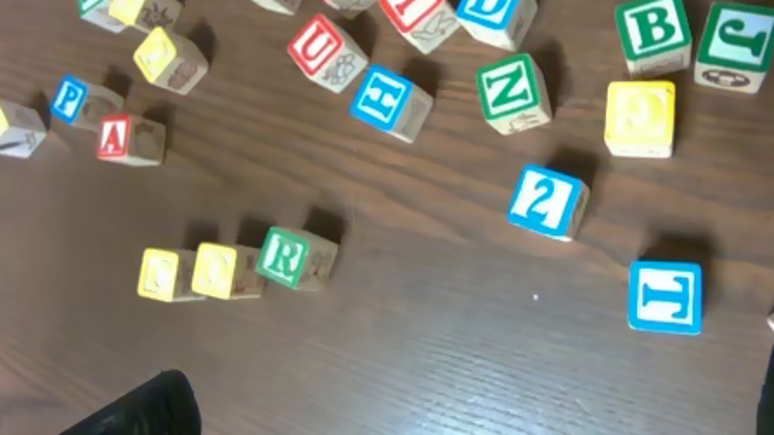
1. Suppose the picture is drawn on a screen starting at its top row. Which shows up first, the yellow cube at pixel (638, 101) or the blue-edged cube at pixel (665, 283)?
the yellow cube
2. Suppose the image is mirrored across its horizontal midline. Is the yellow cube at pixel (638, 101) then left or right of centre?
right
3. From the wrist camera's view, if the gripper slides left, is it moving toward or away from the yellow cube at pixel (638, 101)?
away from
